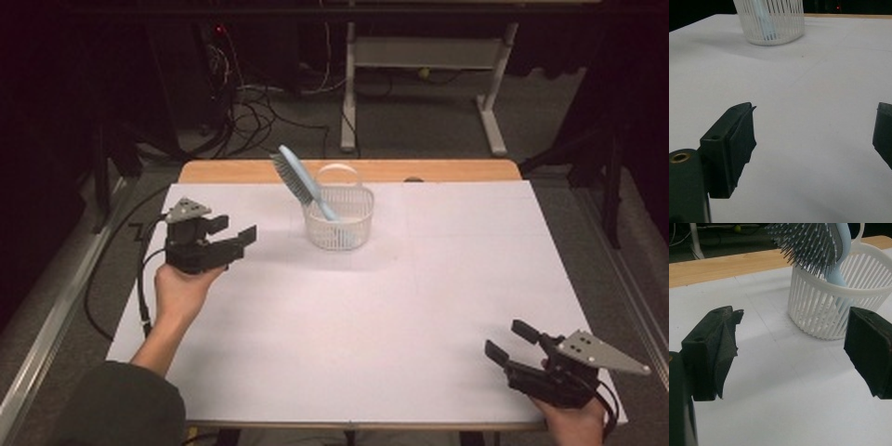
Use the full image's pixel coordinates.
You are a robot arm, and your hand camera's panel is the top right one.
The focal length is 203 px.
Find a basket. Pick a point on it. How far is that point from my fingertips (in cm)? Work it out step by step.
Where the fingertips would meet: pixel (813, 123), depth ~ 11.2 cm
Basket: pixel (770, 21), depth ~ 33.6 cm
Ahead = object depth - fingertip depth = 33.6 - 11.2 = 22.4 cm
Right of the fingertips ~ -5.4 cm
Down from the fingertips ~ -15.6 cm
Straight-line distance = sqrt(ahead**2 + right**2 + down**2) = sqrt(22.4**2 + (-5.4)**2 + (-15.6)**2) = 27.8 cm
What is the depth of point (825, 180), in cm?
14.8
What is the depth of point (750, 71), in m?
0.305
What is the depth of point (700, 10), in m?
0.854
